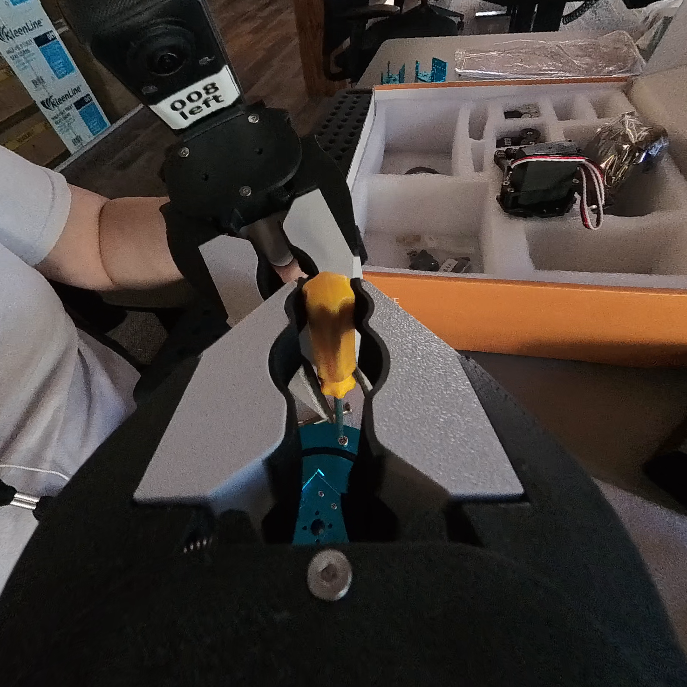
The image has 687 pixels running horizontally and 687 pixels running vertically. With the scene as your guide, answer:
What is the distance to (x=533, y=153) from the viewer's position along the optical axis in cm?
26.8

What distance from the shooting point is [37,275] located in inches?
12.46

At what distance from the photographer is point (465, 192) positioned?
13.56 inches

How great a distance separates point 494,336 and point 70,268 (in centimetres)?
42.1

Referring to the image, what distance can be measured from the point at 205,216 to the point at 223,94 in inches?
2.31

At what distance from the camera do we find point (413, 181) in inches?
13.68

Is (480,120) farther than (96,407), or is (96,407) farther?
(480,120)

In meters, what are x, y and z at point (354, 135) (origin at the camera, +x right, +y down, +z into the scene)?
(0.016, -0.302, 0.515)

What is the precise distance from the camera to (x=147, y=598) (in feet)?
0.17

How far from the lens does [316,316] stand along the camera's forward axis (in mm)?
119

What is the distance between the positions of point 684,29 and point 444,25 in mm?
1696

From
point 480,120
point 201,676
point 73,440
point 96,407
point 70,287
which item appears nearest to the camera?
point 201,676

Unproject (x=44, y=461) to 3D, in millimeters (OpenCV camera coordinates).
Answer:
(-216, 83, 275)

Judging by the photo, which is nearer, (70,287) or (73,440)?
(73,440)

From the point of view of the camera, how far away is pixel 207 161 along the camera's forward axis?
0.18 meters

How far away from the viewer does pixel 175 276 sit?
397mm

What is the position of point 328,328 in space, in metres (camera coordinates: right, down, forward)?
(-0.005, -0.006, 0.122)

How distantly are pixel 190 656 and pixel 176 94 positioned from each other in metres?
0.19

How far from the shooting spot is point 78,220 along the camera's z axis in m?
0.37

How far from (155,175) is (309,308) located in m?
2.37

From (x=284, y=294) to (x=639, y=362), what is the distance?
295 mm

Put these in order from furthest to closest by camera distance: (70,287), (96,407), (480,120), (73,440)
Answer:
(70,287)
(480,120)
(96,407)
(73,440)

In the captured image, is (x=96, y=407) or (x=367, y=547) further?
(x=96, y=407)
